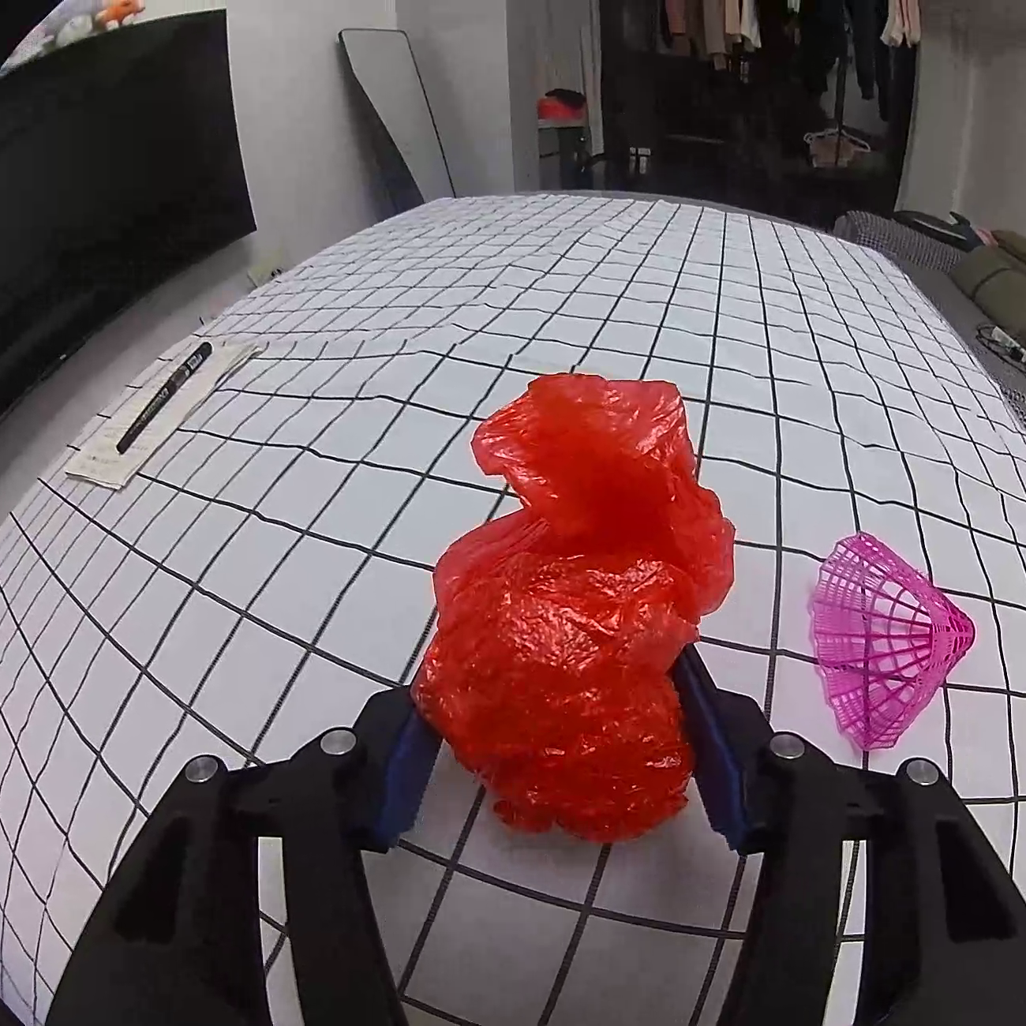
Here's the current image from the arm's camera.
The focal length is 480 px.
[request] Test: the crumpled red plastic bag width greater than 10 centimeters? Write 1 for yes and 0 for no.
[reply] 0
[request] Nearer to camera: the crumpled red plastic bag, or the checked tablecloth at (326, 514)?
[reply] the crumpled red plastic bag
